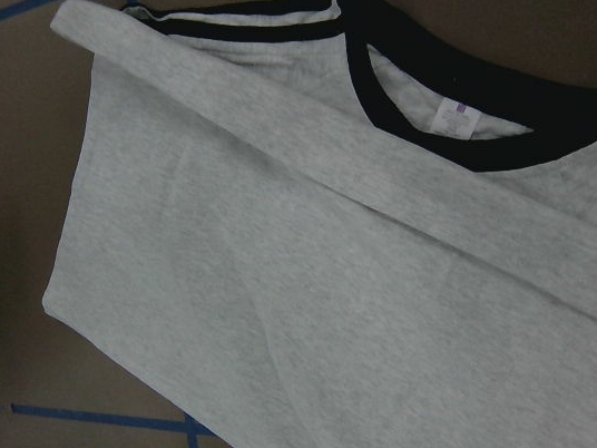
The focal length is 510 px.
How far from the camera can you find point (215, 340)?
423mm

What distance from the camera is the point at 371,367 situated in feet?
1.227

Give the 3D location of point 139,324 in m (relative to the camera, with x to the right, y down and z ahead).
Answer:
(-0.140, 0.089, 0.453)

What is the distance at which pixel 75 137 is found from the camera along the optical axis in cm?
46.0

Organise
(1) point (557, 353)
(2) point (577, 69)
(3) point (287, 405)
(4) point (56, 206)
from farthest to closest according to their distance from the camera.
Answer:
(4) point (56, 206)
(3) point (287, 405)
(1) point (557, 353)
(2) point (577, 69)

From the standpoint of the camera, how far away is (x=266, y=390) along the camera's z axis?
1.337 feet

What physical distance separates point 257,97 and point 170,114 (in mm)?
84

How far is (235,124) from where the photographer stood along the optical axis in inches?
15.13

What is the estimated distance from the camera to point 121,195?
446 millimetres

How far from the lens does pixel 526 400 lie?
33.6 centimetres

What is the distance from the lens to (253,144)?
38.4 cm

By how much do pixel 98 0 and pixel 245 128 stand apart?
0.181 metres

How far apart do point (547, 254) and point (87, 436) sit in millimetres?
441

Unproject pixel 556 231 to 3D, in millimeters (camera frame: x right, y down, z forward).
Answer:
(157, 4, 315)

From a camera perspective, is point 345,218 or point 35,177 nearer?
point 345,218

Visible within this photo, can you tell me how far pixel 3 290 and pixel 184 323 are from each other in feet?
0.731

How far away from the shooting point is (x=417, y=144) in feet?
1.125

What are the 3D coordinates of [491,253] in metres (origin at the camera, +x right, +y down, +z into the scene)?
(0.124, 0.019, 0.333)

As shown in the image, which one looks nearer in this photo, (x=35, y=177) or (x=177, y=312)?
(x=177, y=312)

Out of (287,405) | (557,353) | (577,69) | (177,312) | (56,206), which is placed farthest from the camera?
(56,206)

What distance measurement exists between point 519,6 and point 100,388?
463 millimetres

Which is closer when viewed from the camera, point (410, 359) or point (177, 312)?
point (410, 359)

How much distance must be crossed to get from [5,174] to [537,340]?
48.8 centimetres
